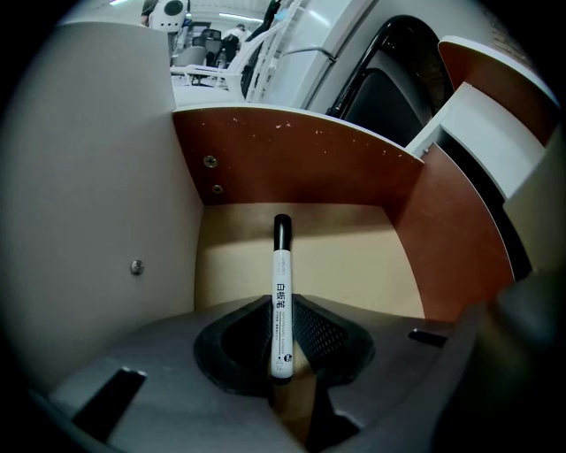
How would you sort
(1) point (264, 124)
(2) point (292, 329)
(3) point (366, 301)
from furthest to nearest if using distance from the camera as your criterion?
(3) point (366, 301)
(2) point (292, 329)
(1) point (264, 124)

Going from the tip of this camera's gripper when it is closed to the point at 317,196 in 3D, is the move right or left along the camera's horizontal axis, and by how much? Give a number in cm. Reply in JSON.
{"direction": "right", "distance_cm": 3.7}

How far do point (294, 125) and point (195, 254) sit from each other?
142mm

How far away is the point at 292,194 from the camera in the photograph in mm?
153

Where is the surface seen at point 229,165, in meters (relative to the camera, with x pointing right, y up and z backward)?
(-0.045, 0.055, -0.105)

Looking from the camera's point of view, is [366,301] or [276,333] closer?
[276,333]

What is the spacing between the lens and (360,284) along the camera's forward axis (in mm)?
134

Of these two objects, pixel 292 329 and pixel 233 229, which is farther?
pixel 233 229

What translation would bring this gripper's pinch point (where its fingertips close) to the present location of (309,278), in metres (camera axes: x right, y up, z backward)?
(0.021, 0.002, -0.019)

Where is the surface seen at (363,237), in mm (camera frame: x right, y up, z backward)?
(112, -13, -165)

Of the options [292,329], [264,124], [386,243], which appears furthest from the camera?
[386,243]

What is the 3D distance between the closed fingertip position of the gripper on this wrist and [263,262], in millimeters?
37

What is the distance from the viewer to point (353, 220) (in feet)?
0.574

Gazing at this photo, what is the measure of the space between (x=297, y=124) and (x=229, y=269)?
0.445ft

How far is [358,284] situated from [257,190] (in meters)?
0.155

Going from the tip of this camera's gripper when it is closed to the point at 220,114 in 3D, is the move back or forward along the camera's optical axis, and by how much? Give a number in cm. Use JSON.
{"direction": "back", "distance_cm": 4.2}

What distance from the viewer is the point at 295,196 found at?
0.158m

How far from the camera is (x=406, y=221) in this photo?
6.46 inches

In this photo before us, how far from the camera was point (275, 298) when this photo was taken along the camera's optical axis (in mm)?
108

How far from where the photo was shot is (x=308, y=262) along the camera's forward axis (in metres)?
0.137

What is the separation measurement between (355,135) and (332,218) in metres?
0.101

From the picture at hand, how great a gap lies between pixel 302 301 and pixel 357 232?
4.91 inches

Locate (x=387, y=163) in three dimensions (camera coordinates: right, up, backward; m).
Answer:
(0.123, 0.075, -0.122)

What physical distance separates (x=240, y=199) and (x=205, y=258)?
0.243 ft

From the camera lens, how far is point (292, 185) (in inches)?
5.52

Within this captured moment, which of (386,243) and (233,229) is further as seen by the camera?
(386,243)

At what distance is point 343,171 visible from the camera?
13.0 centimetres
